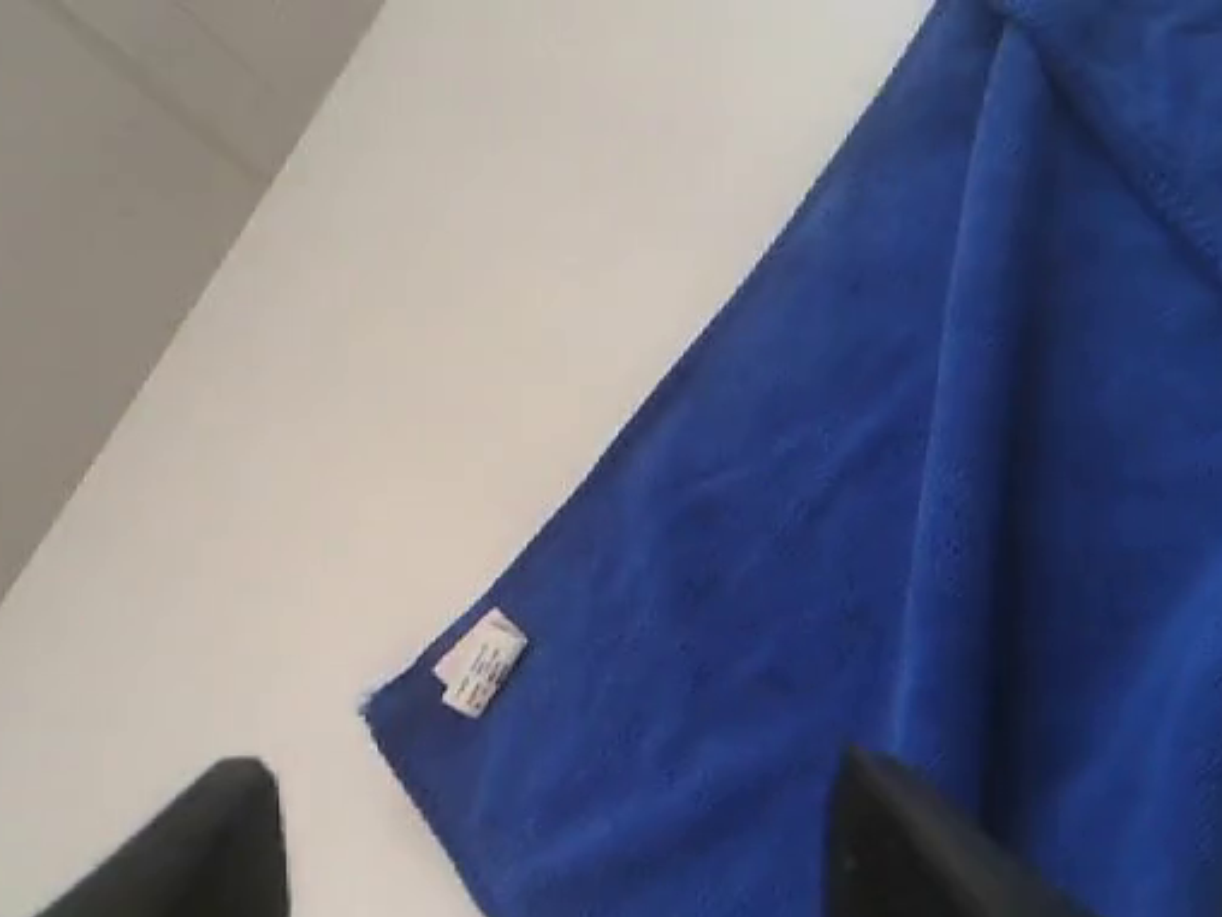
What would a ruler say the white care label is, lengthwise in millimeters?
34 mm.

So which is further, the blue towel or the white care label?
The white care label.

